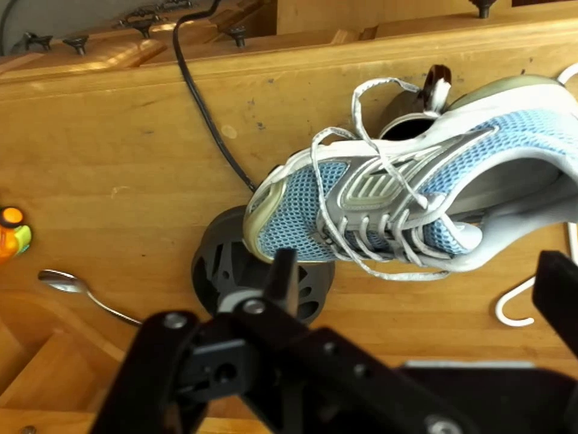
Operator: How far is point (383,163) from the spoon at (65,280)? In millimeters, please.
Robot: about 543 millimeters
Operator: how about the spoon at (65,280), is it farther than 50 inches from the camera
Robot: no
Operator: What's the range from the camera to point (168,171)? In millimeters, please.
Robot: about 525 millimeters
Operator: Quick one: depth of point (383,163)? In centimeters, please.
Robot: about 28.7 centimeters
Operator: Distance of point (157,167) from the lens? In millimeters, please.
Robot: about 525 millimeters
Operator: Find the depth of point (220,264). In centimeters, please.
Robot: about 49.0 centimeters
